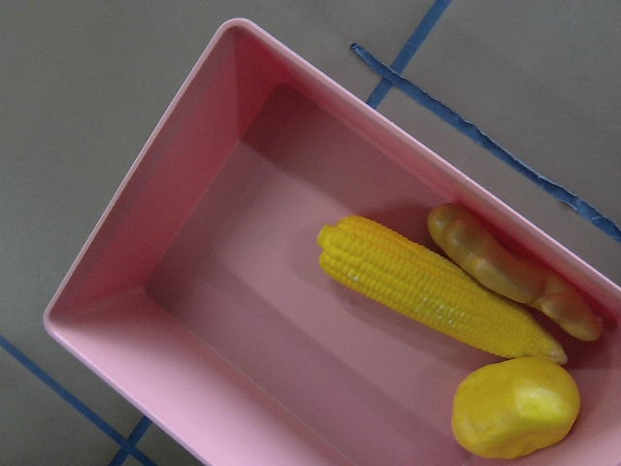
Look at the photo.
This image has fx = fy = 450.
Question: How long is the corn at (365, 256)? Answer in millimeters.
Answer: 190

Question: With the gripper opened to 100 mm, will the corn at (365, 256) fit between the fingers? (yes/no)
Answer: yes

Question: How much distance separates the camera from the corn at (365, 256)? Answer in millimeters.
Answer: 306

